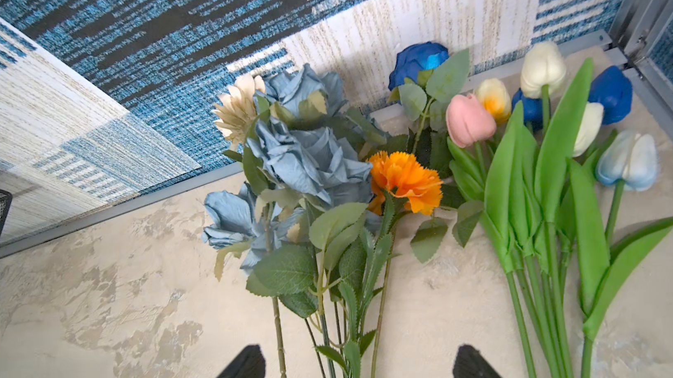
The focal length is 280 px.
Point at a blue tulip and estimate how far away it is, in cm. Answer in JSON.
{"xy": [611, 87], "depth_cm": 22.9}
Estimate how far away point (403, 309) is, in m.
0.247
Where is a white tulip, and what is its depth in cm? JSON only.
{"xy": [542, 68], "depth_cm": 22.5}
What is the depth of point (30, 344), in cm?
39.2
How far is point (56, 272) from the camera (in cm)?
43.6
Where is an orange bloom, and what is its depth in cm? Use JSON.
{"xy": [400, 176], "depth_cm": 21.6}
